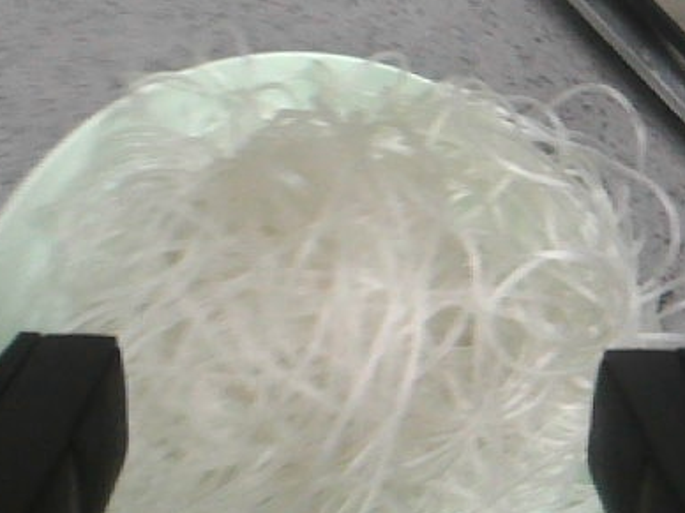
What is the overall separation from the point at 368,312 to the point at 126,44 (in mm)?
149

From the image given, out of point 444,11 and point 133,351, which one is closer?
point 133,351

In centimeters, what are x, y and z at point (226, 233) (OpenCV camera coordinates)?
(-2.7, -0.5, 20.5)

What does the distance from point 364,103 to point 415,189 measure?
88 millimetres

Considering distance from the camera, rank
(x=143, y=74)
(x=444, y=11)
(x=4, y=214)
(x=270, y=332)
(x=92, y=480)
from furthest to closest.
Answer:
(x=444, y=11), (x=143, y=74), (x=4, y=214), (x=270, y=332), (x=92, y=480)

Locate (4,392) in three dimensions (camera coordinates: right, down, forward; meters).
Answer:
(-0.036, 0.014, 0.094)

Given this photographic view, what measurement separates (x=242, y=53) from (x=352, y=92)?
4.2cm

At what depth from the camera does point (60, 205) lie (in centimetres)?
25.0

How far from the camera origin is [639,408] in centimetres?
9.3

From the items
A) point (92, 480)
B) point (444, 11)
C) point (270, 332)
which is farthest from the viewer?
point (444, 11)

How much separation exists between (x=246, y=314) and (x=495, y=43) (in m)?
0.163

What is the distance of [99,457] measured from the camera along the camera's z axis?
0.321ft

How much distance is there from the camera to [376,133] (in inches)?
8.35

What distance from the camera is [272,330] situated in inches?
7.31

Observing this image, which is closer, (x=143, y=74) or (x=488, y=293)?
(x=488, y=293)

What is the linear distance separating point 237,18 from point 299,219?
123 mm

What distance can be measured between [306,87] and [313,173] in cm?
7.9

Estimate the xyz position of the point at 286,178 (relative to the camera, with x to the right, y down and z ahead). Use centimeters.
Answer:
(-1.3, -1.8, 20.3)

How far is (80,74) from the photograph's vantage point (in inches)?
10.94

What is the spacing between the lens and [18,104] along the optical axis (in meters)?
0.272

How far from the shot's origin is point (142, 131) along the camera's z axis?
10.23 inches

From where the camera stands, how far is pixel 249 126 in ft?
0.892

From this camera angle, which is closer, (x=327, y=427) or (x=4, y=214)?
(x=327, y=427)
